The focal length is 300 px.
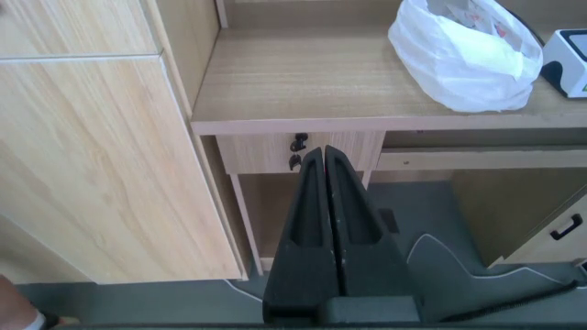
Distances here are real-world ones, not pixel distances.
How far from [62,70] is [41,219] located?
41.6cm

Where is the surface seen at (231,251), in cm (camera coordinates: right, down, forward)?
(-15.7, 20.3, 79.5)

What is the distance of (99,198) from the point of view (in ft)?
1.98

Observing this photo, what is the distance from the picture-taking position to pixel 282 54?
0.59 m

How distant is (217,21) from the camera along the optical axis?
2.122 ft

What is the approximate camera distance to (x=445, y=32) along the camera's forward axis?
0.42 metres

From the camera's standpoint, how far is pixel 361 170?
0.58m

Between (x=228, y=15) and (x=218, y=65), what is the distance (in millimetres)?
177

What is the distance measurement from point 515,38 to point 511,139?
0.17m

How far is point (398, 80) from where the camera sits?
53.4 centimetres

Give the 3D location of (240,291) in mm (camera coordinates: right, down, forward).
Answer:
(-165, 377, 981)

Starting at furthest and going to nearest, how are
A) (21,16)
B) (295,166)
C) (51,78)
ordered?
(295,166) → (51,78) → (21,16)

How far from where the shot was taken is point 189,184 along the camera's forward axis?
58.2cm

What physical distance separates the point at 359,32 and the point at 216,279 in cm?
77.3

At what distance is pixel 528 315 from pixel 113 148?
1233mm

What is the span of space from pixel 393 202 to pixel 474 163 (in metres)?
0.62

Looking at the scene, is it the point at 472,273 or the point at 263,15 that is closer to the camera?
the point at 263,15

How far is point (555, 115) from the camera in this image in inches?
19.18

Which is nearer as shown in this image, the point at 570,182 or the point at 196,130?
the point at 196,130

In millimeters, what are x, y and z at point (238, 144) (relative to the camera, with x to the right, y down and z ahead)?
(-93, -50, 522)

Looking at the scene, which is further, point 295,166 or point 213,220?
point 213,220

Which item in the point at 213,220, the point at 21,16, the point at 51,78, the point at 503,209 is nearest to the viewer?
the point at 21,16

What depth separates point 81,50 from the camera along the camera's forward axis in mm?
380
